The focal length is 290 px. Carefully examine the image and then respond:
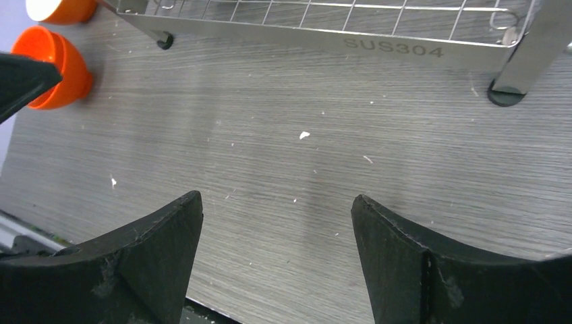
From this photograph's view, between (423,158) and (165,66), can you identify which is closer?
(423,158)

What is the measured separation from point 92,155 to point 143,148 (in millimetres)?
106

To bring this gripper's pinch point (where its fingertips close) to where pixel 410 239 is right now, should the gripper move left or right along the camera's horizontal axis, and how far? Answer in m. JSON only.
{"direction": "right", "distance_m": 0.041}

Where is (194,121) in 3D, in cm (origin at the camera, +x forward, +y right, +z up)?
(34.4, -10.4, 5.2)

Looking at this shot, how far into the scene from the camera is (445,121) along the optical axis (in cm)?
22.9

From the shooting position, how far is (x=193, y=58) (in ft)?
1.18

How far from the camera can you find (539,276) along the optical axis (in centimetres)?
4.4

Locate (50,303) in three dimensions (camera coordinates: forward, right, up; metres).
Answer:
(0.054, -0.043, -0.026)

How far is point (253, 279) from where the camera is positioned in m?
0.28

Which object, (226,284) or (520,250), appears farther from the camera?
(226,284)

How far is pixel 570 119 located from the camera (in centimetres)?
19.7

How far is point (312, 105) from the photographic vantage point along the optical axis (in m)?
0.28

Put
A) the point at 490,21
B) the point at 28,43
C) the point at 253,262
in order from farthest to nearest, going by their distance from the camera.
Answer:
the point at 28,43
the point at 253,262
the point at 490,21

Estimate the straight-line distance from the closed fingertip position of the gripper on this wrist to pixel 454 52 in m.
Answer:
0.14

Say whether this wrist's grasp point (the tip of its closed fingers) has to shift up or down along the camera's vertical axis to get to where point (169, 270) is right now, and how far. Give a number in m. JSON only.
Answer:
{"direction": "down", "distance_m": 0.020}

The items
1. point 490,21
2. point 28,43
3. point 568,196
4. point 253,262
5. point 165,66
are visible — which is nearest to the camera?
point 568,196

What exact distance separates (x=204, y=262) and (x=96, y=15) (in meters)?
0.44

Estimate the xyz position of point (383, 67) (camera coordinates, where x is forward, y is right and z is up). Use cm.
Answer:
(25.6, 8.9, 8.7)

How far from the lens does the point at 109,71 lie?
0.43m

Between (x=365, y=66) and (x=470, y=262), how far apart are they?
9.17 inches

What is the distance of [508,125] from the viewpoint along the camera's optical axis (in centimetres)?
21.1

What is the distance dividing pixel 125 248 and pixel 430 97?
24.0 cm

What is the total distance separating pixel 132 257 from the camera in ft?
0.26

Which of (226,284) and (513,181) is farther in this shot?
(226,284)

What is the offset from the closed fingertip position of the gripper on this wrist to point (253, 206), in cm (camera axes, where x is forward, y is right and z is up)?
(14.5, -2.6, -2.3)

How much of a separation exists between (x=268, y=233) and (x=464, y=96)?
0.672 ft

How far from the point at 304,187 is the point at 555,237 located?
0.598ft
